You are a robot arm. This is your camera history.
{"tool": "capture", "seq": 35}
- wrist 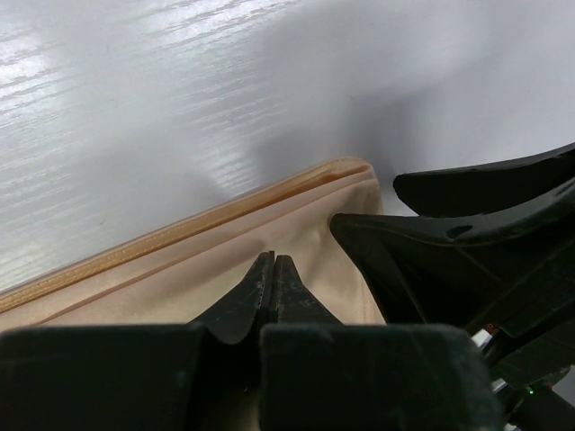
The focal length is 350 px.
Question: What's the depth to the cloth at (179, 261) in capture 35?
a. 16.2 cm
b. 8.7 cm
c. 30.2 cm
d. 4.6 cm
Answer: a

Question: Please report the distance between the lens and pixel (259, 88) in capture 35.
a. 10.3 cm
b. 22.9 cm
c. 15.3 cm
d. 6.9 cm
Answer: c

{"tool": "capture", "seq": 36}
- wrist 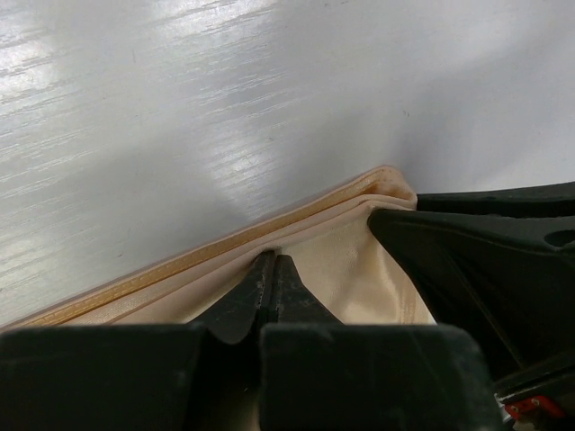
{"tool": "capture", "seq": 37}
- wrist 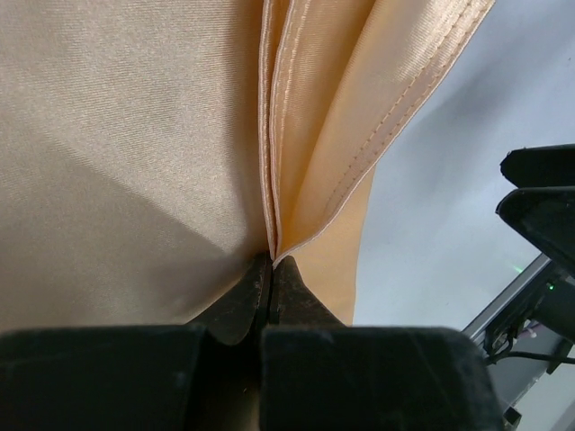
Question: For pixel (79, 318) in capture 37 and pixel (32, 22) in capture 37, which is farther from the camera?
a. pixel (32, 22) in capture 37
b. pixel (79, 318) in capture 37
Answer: b

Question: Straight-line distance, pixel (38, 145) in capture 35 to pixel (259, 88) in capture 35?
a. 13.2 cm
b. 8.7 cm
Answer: b

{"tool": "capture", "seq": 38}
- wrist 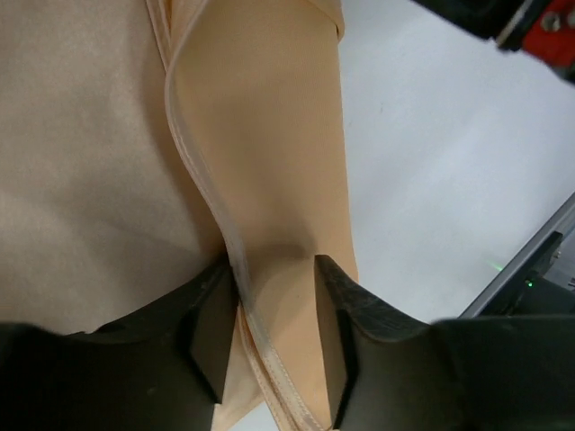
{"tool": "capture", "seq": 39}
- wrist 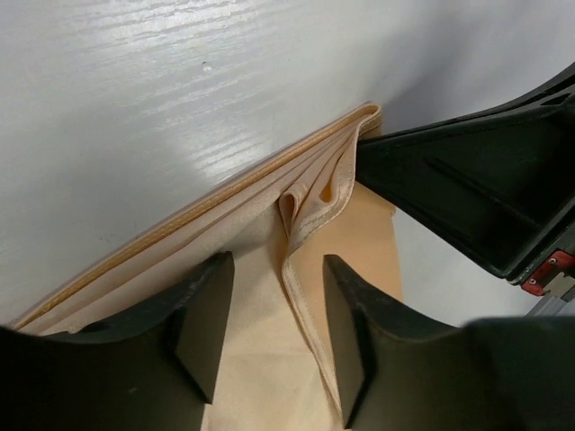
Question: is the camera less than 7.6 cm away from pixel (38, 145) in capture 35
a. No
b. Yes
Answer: a

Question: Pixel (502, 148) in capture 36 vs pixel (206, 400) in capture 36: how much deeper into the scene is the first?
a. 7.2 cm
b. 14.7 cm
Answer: b

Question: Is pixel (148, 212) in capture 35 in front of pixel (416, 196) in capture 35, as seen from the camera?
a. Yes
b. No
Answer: a

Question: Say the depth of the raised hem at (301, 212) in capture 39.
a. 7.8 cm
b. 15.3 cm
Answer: b

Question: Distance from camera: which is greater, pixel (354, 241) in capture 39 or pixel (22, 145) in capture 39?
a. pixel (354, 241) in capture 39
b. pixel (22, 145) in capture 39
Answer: a

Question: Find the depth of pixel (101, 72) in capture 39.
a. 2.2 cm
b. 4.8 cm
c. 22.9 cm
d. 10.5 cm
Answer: d

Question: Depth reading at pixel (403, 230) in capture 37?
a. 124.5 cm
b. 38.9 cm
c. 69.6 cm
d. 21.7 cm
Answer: d

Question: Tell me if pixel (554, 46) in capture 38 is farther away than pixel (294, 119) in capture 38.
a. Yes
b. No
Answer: b

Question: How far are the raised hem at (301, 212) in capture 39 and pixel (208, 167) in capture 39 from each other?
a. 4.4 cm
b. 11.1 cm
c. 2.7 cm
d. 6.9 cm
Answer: a

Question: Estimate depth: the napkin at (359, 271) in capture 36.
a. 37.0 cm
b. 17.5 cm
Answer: b

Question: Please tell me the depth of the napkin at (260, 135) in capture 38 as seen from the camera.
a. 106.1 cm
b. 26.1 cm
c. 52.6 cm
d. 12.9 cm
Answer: d

